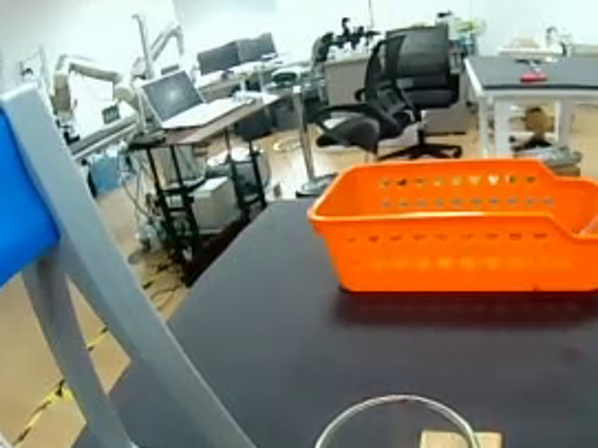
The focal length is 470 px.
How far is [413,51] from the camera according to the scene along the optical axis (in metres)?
3.08

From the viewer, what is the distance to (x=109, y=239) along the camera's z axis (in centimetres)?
20.7

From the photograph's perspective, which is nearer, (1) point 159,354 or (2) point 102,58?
(1) point 159,354

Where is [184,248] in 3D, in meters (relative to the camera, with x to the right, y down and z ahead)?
(-0.636, 0.112, 2.526)

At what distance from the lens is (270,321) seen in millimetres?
457

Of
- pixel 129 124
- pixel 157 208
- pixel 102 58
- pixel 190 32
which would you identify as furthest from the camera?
pixel 190 32

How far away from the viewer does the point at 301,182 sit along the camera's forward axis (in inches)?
129.73

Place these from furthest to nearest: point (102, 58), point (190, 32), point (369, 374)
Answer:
point (190, 32)
point (102, 58)
point (369, 374)

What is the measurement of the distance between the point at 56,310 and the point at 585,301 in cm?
41.9

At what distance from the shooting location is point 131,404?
0.39 meters

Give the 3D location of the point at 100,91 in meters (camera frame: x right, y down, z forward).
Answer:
(-2.239, -1.462, 4.653)

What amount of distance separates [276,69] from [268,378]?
4983 millimetres

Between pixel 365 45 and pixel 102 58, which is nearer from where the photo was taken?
pixel 365 45

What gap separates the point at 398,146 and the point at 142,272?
6.363ft

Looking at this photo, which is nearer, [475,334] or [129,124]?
[475,334]

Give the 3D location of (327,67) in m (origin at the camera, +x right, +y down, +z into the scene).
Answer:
(0.169, -1.295, 3.752)

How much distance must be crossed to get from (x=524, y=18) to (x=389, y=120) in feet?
10.37

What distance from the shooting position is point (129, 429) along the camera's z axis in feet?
1.19

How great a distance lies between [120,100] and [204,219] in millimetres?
893

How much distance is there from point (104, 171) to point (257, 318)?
4.83 meters

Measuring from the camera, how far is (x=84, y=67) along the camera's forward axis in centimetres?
237.4

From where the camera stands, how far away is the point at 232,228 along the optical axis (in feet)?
8.58

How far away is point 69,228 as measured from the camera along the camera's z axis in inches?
7.58
